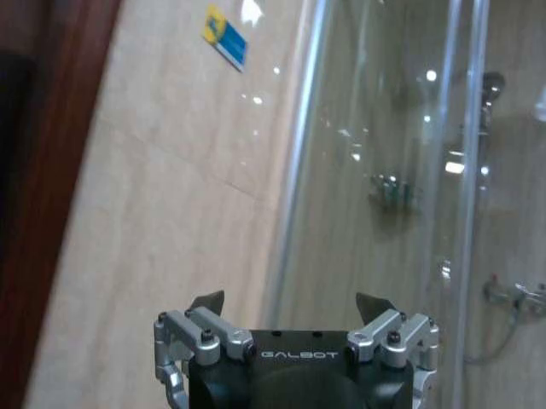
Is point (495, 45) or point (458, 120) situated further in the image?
point (495, 45)

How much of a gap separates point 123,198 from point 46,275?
5.36 inches

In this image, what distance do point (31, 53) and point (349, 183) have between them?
64.7cm

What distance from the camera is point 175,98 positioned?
0.55 metres

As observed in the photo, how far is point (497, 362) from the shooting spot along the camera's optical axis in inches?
43.88

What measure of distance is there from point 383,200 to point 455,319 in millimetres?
237

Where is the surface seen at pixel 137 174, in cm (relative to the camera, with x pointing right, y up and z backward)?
(-24.7, 4.8, -50.2)

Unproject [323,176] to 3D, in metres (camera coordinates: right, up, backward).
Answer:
(0.133, 0.068, -0.775)

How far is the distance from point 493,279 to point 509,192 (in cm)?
28.9

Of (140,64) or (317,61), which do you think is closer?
(140,64)

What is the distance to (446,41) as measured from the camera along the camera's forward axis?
2.079 ft

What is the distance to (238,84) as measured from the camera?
2.202 ft

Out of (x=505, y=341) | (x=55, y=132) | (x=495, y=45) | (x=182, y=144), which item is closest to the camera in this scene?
(x=55, y=132)

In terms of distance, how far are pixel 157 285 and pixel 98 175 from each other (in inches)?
7.31

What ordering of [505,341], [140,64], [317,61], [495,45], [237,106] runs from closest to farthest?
[140,64]
[237,106]
[317,61]
[505,341]
[495,45]

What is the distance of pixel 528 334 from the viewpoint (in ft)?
3.58

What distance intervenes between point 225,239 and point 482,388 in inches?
46.04

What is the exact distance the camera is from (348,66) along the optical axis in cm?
81.2

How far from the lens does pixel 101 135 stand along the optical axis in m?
0.46

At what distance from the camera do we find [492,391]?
3.637 feet

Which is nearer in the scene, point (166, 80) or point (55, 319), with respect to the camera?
point (55, 319)

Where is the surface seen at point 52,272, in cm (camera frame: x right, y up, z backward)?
(-32.1, -6.7, -40.2)

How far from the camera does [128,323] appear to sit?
0.50 m
